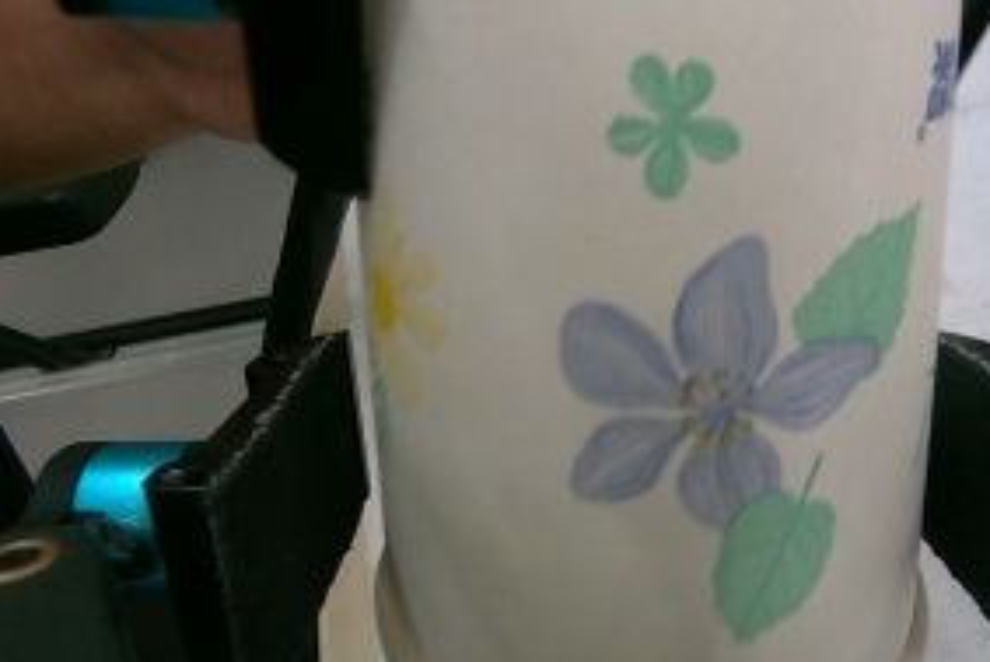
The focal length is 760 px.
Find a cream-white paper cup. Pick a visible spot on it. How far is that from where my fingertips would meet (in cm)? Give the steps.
Where the fingertips would meet: pixel (629, 463), depth ≈ 11.2 cm
Cream-white paper cup: pixel (655, 215), depth ≈ 6.3 cm
Forward = object depth - fingertip depth = 6.3 - 11.2 = -4.9 cm
Right of the fingertips ≈ -0.2 cm
Down from the fingertips ≈ -2.3 cm
Distance = sqrt(forward^2 + right^2 + down^2) = sqrt((-4.9)^2 + (-0.2)^2 + (-2.3)^2) = 5.4 cm
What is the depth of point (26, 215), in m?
0.30
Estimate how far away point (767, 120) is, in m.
0.06
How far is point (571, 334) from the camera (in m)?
0.07
